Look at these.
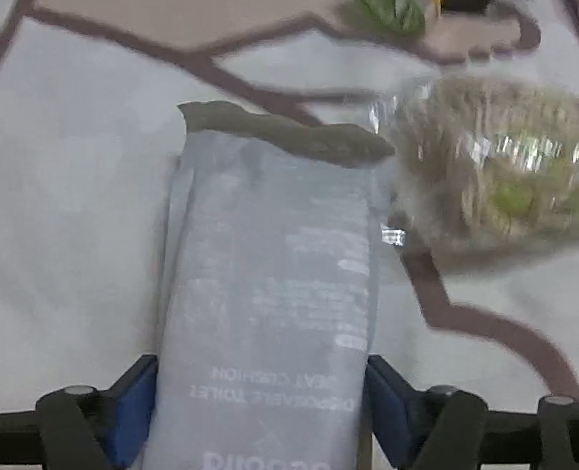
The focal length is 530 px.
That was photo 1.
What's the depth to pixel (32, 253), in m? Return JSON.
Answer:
{"estimate_m": 0.198}
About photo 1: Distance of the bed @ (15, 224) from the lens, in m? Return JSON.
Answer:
{"estimate_m": 0.204}
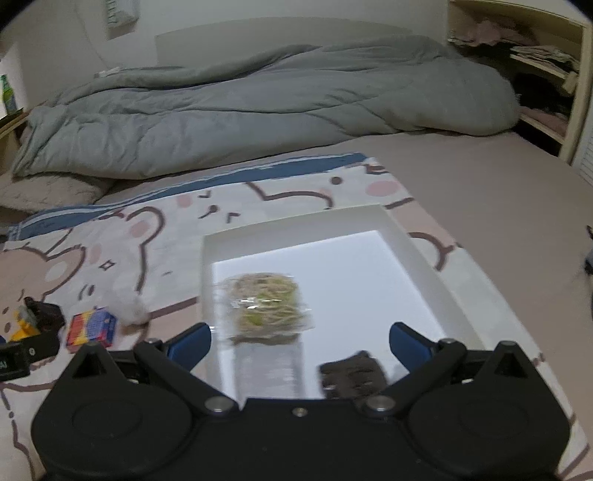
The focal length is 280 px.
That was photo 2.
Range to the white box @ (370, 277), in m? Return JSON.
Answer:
{"estimate_m": 0.370}
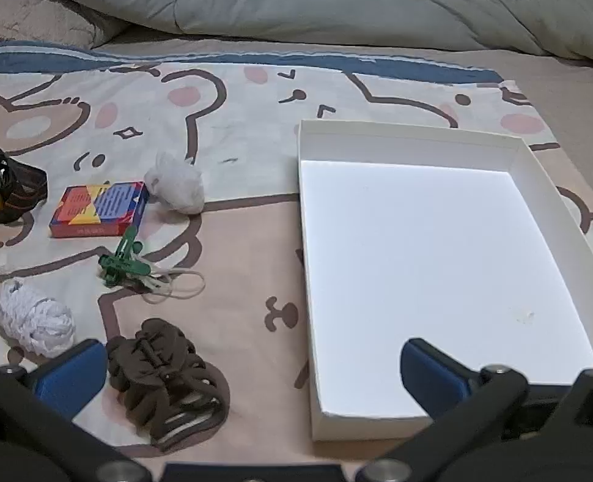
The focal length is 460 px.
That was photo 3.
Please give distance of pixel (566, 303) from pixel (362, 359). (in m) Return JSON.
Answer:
{"estimate_m": 0.224}
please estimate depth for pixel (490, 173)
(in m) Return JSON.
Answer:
{"estimate_m": 0.517}
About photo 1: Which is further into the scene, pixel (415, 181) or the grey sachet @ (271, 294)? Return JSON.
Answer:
{"estimate": "pixel (415, 181)"}
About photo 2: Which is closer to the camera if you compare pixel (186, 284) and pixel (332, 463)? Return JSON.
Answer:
{"estimate": "pixel (332, 463)"}
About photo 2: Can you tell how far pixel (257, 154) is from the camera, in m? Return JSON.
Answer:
{"estimate_m": 0.663}
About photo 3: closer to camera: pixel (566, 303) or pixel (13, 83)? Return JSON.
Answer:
{"estimate": "pixel (566, 303)"}
